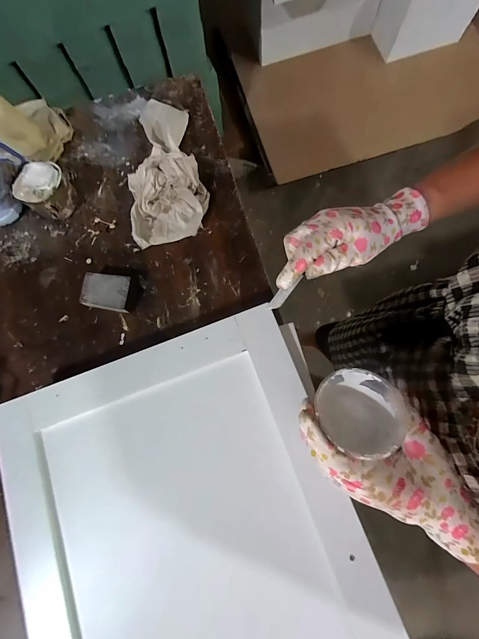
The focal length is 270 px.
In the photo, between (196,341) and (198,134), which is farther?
(198,134)

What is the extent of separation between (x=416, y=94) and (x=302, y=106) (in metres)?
0.53

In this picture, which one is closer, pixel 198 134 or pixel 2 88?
pixel 198 134

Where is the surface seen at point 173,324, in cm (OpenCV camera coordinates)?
(-9.5, 0.7, 39.0)

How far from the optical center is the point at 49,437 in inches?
12.34

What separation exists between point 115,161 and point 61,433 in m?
0.41

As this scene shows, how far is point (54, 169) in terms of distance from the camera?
393mm

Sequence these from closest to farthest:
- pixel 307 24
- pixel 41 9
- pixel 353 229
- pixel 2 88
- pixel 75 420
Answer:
pixel 353 229
pixel 75 420
pixel 41 9
pixel 2 88
pixel 307 24

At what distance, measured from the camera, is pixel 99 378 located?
12.63 inches

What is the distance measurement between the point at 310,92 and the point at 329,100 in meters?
0.10

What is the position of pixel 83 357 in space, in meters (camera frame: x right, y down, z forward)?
(-0.220, 0.054, 0.386)

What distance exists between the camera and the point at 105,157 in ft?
1.49

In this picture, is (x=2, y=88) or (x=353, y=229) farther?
(x=2, y=88)

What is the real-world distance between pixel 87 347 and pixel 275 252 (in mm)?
1014

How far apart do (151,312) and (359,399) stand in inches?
11.50

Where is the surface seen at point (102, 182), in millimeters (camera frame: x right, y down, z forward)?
(-225, -225, 449)

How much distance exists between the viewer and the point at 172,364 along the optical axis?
322 millimetres

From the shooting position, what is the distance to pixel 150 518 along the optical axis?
0.30m

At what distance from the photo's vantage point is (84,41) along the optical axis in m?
0.77

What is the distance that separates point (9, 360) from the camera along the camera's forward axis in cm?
39.2

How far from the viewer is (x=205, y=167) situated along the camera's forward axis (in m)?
0.45

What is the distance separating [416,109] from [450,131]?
8.86 inches

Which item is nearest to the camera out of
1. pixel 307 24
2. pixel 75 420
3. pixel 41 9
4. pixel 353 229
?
pixel 353 229
